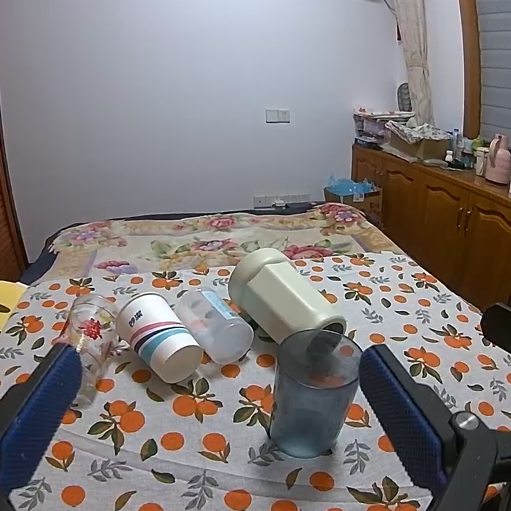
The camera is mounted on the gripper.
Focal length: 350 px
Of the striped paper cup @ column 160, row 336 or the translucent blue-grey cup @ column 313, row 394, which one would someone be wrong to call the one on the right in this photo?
the striped paper cup

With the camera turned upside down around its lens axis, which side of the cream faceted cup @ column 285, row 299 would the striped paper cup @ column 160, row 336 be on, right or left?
right

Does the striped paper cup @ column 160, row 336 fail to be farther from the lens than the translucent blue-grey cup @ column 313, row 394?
no

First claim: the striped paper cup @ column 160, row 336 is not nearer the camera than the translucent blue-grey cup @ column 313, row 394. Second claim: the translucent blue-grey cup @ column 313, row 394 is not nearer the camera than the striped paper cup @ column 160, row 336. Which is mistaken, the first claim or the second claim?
the second claim

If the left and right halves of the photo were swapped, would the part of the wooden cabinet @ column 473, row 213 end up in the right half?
no

